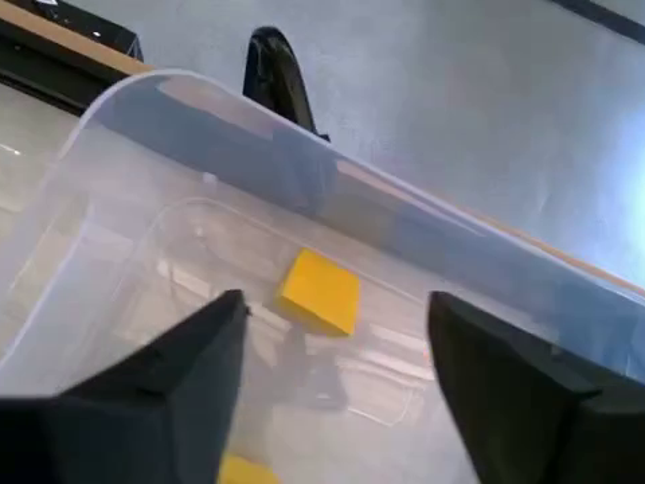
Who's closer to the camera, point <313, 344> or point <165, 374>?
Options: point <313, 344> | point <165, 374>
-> point <165, 374>
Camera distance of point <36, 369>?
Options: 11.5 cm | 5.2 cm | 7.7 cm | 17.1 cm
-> 17.1 cm
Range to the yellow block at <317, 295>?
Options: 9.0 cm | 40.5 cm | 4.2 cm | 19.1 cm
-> 19.1 cm
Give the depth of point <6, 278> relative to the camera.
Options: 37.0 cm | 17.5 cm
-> 17.5 cm
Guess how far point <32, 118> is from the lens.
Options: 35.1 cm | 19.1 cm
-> 19.1 cm
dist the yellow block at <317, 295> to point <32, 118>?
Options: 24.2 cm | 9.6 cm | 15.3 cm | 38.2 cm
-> 15.3 cm
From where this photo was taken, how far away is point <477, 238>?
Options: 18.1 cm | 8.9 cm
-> 18.1 cm
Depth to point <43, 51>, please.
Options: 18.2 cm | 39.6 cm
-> 18.2 cm
